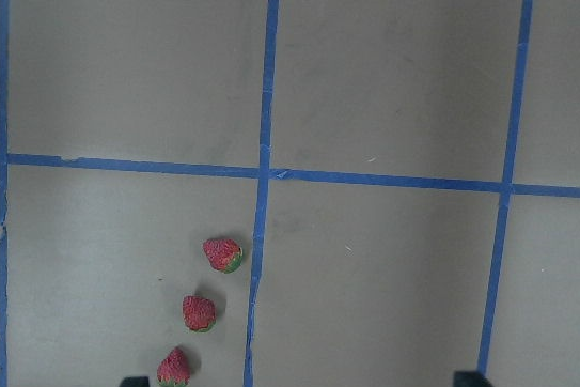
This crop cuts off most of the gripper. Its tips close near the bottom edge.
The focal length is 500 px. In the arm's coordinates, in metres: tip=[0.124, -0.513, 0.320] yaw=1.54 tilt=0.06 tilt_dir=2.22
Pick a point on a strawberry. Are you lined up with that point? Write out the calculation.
Strawberry: at (224, 253)
Spot straight below the gripper: (263, 243)
Offset right in the picture ≈ -0.036 m
Offset up in the picture ≈ -0.004 m
Picture right, in the arm's axes = (cos(yaw), sin(yaw)) = (cos(1.54), sin(1.54)) = (0.031, 1.000)
Picture up, in the arm's axes = (-sin(yaw), cos(yaw)) = (-1.000, 0.031)
Move = offset right × picture right + offset up × picture up = -0.036 × (0.031, 1.000) + (-0.004) × (-1.000, 0.031) = (0.003, -0.036) m
Target = tip + move = (0.124, -0.513) + (0.003, -0.036) = (0.127, -0.549) m
Length of the move = √(0.003² + (-0.036)²) = 0.036 m
Lined up (within 0.02 m)? 0.036 ≥ 0.02, so no
